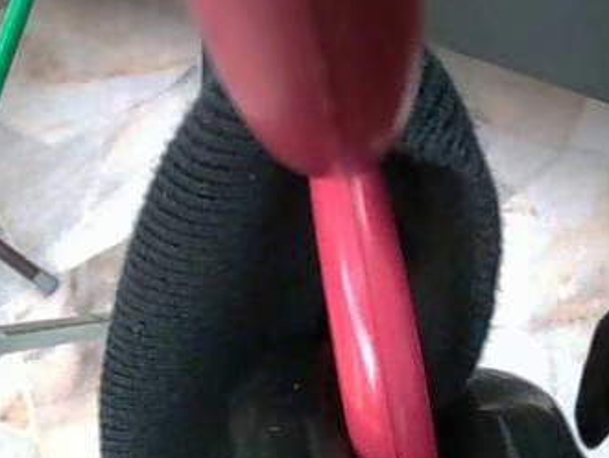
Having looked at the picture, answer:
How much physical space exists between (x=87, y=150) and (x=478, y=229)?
1076 millimetres

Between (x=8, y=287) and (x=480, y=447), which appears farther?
(x=8, y=287)

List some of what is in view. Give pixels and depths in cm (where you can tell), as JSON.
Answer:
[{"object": "black knitted garment", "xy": [174, 403], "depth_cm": 9.5}, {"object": "red hanger", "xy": [370, 309]}]

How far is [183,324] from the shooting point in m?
0.088

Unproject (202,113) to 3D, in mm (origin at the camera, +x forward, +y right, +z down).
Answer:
(76, -10, -11)

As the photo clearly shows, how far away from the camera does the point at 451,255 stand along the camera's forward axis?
7.6 cm

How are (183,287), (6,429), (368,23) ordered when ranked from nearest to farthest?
(368,23)
(183,287)
(6,429)

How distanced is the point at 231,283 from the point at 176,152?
17 mm

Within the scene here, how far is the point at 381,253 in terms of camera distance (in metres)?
0.068

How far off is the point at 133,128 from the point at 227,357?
1.056m

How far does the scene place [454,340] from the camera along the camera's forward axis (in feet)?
0.257

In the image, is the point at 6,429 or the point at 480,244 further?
the point at 6,429

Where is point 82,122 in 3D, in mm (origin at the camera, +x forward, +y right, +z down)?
(1125, -323, -154)

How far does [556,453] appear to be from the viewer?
0.066 meters

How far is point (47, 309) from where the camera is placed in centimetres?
95.2

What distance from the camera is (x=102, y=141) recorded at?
1.101 m

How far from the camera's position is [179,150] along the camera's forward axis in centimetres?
7.7

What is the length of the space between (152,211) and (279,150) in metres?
0.023
